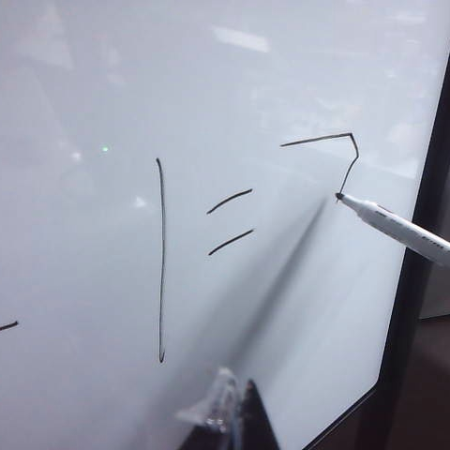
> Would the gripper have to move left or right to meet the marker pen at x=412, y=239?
Right
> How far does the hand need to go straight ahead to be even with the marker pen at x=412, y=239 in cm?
Around 16.9 cm
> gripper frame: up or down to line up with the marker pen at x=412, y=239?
Down
